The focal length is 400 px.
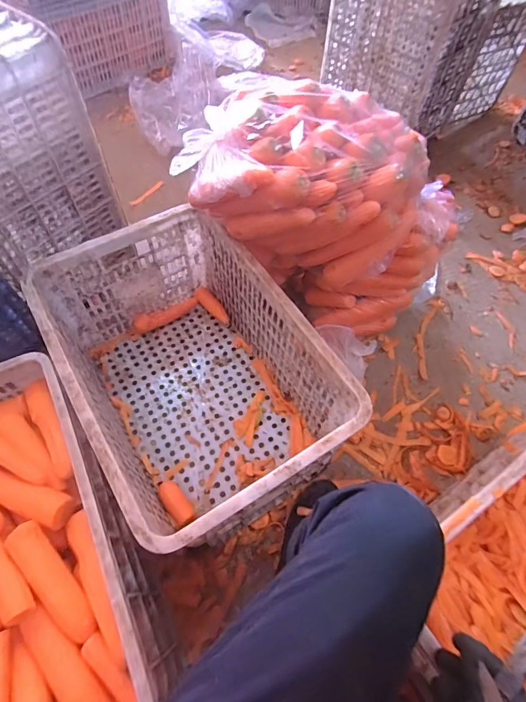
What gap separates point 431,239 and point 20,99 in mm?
705

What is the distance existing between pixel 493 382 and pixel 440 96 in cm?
85.3

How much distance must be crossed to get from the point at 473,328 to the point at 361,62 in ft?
2.650

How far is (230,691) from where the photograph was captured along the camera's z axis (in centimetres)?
32.1

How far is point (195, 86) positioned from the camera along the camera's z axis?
123.1 centimetres

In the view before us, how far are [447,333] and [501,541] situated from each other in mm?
487

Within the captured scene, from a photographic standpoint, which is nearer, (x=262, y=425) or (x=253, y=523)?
(x=253, y=523)

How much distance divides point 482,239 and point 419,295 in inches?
12.42

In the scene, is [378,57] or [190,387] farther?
[378,57]

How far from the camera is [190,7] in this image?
1555 mm

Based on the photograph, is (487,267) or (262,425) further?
(487,267)

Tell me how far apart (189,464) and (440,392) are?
1.834 ft

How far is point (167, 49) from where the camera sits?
142.8 cm

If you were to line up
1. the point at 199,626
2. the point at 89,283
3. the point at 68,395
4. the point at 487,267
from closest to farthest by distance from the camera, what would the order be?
the point at 68,395, the point at 199,626, the point at 89,283, the point at 487,267

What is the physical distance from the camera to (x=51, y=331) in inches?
24.26

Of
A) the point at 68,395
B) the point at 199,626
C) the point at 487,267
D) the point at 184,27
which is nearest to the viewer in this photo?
the point at 68,395

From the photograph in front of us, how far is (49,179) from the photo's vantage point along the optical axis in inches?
28.15

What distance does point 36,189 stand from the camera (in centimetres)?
70.6

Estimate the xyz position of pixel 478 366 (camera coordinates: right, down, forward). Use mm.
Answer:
(500, 36, 926)

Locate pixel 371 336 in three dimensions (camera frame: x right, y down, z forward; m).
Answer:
(0.249, -0.032, 0.919)

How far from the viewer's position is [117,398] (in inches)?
32.64

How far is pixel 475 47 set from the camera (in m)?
1.119

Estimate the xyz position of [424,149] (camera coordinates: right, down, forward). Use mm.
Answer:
(266, -332, 659)
